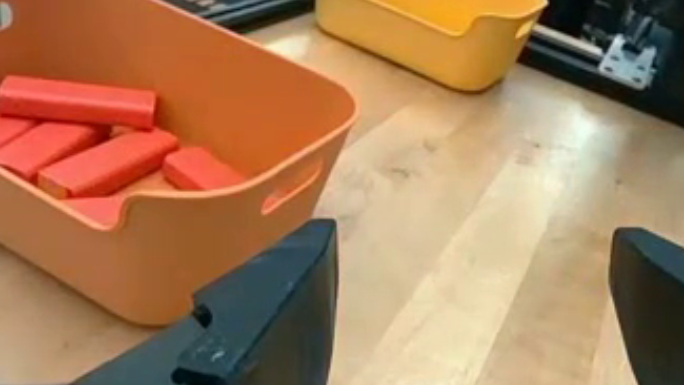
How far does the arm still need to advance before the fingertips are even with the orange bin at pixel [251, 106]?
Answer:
approx. 26.0 centimeters
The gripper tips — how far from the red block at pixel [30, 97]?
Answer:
approx. 32.6 centimeters
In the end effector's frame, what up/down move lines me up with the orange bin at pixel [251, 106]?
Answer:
down by 5.1 centimeters
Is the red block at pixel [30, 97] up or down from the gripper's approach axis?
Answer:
down
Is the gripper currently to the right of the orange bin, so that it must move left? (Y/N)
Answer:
Y
